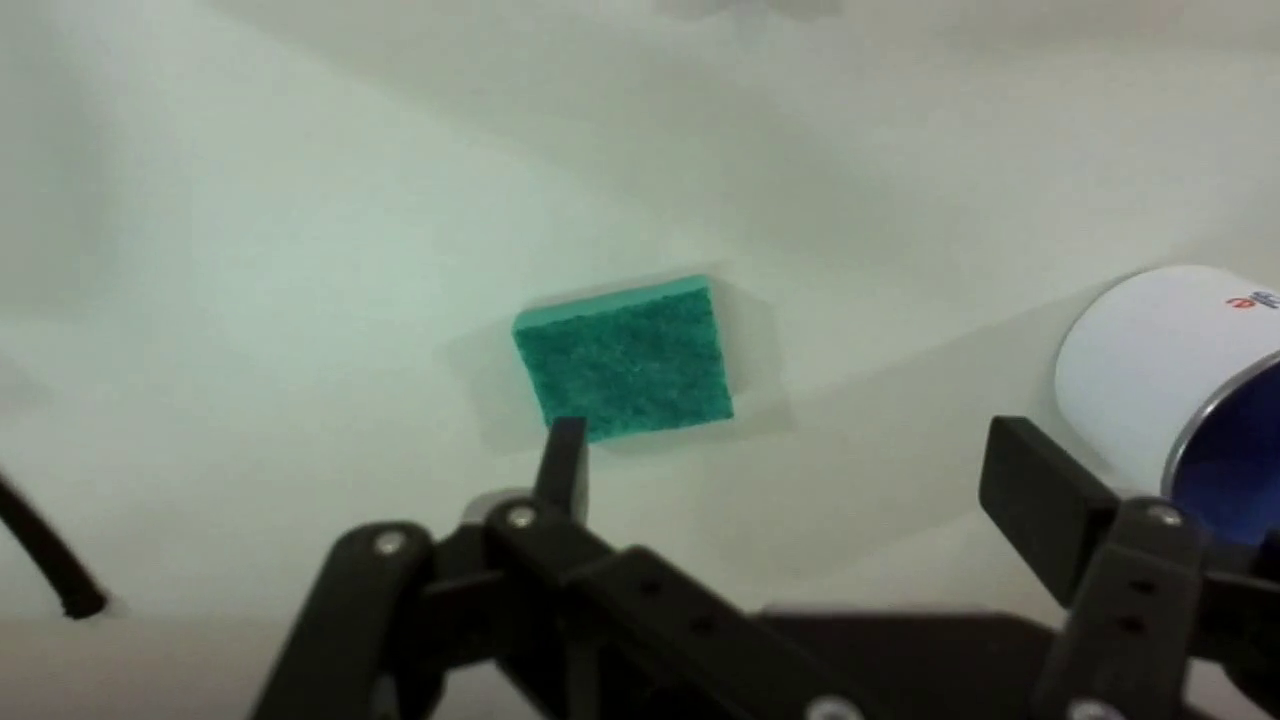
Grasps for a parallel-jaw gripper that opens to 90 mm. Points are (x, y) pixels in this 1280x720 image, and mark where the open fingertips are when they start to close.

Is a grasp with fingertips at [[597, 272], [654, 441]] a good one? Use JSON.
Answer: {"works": true}

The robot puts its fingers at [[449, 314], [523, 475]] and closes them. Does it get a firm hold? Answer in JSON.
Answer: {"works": false, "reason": "misses"}

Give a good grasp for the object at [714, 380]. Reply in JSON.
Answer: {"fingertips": [[601, 271], [645, 443]]}

